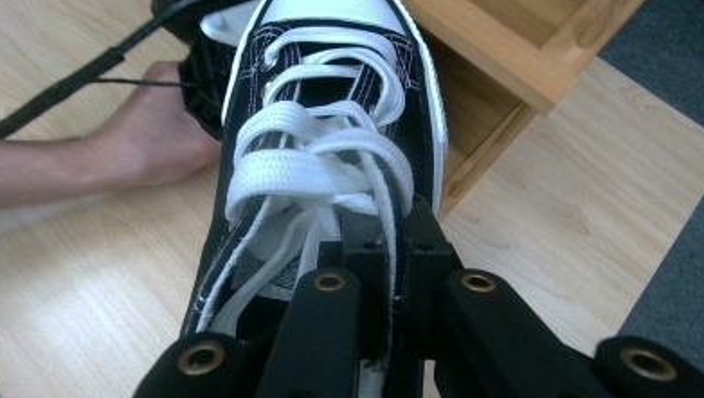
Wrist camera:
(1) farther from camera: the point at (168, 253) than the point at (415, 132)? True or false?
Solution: True.
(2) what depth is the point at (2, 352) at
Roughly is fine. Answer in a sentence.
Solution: It's about 0.28 m away.
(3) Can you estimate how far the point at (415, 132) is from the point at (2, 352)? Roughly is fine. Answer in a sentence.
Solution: That's roughly 0.34 m.
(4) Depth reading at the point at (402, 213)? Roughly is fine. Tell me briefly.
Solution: Maybe 0.10 m.
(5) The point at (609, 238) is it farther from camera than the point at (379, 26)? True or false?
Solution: True.
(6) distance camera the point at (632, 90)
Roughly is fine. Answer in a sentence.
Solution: That's 0.42 m.
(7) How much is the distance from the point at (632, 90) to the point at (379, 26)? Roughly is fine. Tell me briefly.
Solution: Around 0.40 m, point to point.
